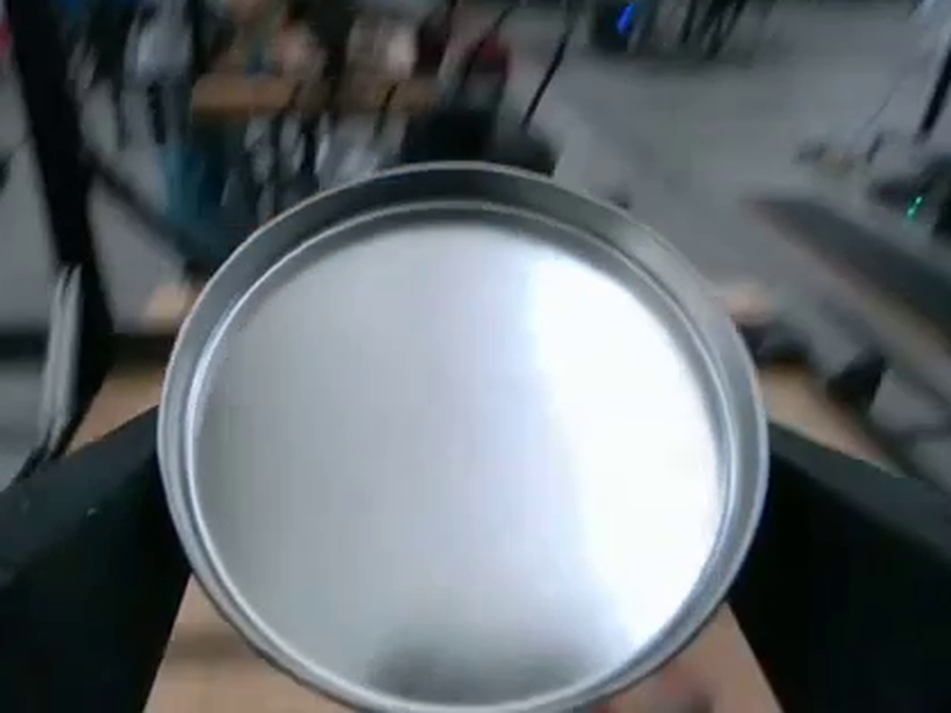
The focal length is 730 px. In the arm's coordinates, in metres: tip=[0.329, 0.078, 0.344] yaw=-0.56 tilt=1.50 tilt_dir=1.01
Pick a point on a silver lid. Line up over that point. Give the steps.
Silver lid: pixel (460, 440)
Going straight down, the gripper lands at: (445, 425)
Offset right in the image: about 0.000 m
Offset up in the image: about -0.017 m
Image right, in the arm's axes = (cos(yaw), sin(yaw)) = (cos(-0.56), sin(-0.56)) = (0.847, -0.531)
Image up, in the arm's axes = (-sin(yaw), cos(yaw)) = (0.531, 0.847)
Move = offset right * image right + offset up * image up = 0.000 * (0.847, -0.531) + (-0.017) * (0.531, 0.847) = (-0.009, -0.014) m
Target = tip + move = (0.329, 0.078) + (-0.009, -0.014) = (0.320, 0.064) m
Distance to move = sqrt((-0.009)^2 + (-0.014)^2) = 0.017 m
Lined up already (within 0.02 m)? 0.017 < 0.02, so yes
